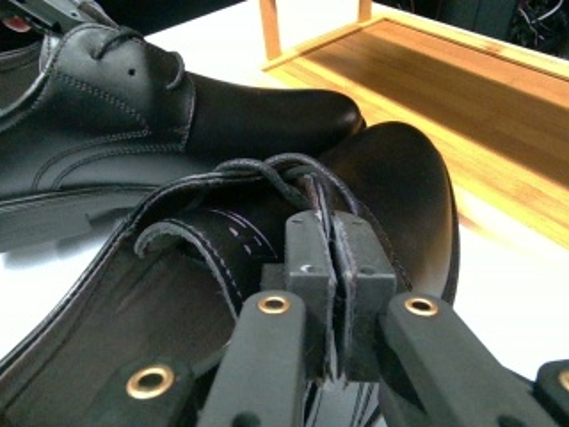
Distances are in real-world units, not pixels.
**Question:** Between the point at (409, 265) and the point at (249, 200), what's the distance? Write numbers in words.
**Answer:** Sixty-nine millimetres.

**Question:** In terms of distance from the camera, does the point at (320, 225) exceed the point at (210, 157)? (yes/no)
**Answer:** No.

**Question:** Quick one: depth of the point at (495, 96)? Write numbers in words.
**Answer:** Three hundred forty-four millimetres.

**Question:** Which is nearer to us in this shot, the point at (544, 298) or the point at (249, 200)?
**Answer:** The point at (249, 200).

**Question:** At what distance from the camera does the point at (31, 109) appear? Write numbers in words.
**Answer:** One hundred seventy-six millimetres.

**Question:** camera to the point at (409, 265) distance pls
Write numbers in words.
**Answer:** One hundred fifty-two millimetres.

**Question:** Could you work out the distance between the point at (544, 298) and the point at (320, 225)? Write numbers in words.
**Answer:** One hundred eighty-three millimetres.

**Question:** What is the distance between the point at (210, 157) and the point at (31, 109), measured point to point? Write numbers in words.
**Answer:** Ninety-one millimetres.

